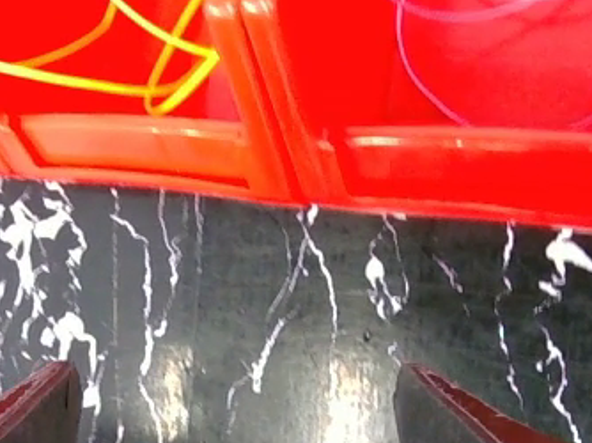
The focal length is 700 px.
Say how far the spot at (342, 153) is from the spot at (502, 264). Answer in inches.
2.4 inches.

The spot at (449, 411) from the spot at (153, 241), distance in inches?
6.8 inches.

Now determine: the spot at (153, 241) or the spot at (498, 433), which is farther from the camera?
The spot at (153, 241).

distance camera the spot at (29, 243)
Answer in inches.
11.6 inches.

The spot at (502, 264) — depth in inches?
8.2 inches.

